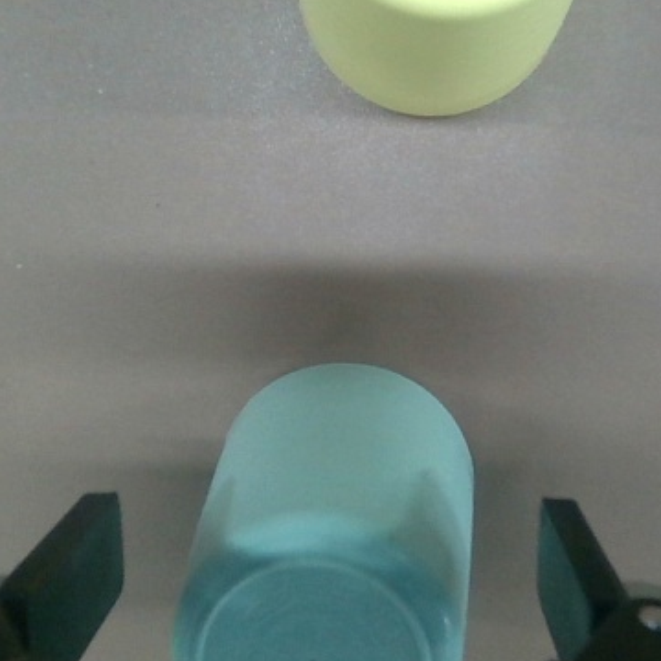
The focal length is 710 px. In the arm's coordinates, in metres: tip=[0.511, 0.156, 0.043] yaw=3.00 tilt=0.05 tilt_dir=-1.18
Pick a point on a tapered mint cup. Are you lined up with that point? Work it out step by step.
Tapered mint cup: pixel (329, 538)
Where the gripper would land: (337, 516)
Gap right in the image ~ 0.001 m
Gap up in the image ~ 0.011 m, after correcting for the viewing angle (in raw pixels, the point is below the landing spot)
Image right, in the arm's axes = (cos(yaw), sin(yaw)) = (cos(3.00), sin(3.00)) = (-0.990, 0.141)
Image up, in the arm's axes = (-sin(yaw), cos(yaw)) = (-0.141, -0.990)
Move = gap right * image right + gap up * image up = 0.001 * (-0.990, 0.141) + 0.011 * (-0.141, -0.990) = (-0.003, -0.011) m
Target = tip + move = (0.511, 0.156) + (-0.003, -0.011) = (0.508, 0.145) m
Distance to move = sqrt((-0.003)**2 + (-0.011)**2) = 0.011 m
Lined up (within 0.02 m)? 0.011 < 0.02, so yes
